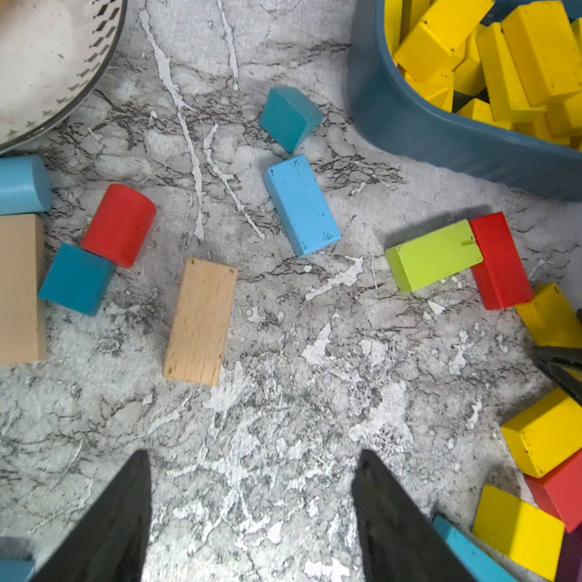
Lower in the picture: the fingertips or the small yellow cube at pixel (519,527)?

The small yellow cube at pixel (519,527) is lower in the picture.

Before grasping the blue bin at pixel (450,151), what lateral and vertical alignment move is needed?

Roughly 129 mm to the right and 39 mm up.

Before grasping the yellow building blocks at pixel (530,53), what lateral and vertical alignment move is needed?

Roughly 180 mm to the right and 91 mm up.

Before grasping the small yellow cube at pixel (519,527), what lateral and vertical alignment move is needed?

Roughly 149 mm to the right and 126 mm down.

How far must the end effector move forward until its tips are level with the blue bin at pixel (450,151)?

About 174 mm.

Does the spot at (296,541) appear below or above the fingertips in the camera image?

The spot at (296,541) appears below the fingertips in the camera image.

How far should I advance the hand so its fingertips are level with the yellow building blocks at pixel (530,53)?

202 mm along the approach axis.

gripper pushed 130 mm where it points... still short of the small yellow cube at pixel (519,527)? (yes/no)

No

